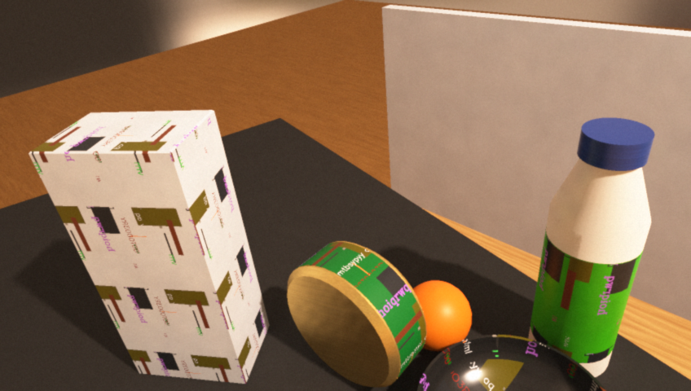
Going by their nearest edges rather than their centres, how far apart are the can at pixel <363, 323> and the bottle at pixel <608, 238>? Approximately 6.8 cm
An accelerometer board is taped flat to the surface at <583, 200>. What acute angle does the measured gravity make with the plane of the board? Approximately 19 deg
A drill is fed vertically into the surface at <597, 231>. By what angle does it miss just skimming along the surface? Approximately 19 deg
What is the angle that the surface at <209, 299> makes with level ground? Approximately 90 deg
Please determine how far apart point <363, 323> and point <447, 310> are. Approximately 6.3 cm
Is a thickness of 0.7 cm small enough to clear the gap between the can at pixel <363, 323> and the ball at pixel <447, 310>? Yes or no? No
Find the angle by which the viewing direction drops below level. Approximately 32 deg
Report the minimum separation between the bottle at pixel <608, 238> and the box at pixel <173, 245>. Approximately 17.5 cm
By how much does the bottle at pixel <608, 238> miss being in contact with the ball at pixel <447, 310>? Approximately 3.6 cm
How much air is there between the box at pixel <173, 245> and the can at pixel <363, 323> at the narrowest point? Approximately 2.5 cm
